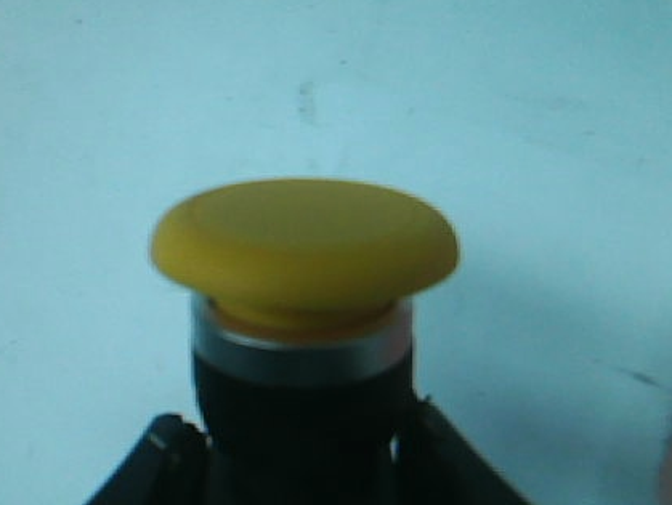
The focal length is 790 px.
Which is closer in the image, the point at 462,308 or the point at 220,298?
the point at 220,298

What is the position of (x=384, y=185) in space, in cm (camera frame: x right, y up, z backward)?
(1.7, 2.4, -28.2)

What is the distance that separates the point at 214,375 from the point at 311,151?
0.196 metres

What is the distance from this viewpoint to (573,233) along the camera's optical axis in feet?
0.902

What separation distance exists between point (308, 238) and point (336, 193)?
1.8cm

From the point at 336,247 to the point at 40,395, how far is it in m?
0.236

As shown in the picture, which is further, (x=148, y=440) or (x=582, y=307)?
(x=582, y=307)

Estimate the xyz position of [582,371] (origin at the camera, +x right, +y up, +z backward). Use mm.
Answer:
(83, -40, -273)

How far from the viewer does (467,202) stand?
0.279m

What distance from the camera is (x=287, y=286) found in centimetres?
8.8

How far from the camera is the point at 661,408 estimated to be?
0.271 metres

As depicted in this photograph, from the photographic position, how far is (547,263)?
0.904ft

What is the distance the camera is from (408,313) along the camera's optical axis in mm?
102

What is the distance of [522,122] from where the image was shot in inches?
10.92

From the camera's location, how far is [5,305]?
29.3 centimetres

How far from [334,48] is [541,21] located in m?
0.071

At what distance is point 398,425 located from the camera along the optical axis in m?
0.104

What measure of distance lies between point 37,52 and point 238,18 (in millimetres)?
78

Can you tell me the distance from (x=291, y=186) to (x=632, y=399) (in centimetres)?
20.0

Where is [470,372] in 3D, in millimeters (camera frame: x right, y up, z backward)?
(46, -42, -277)

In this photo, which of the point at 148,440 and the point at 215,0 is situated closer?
the point at 148,440
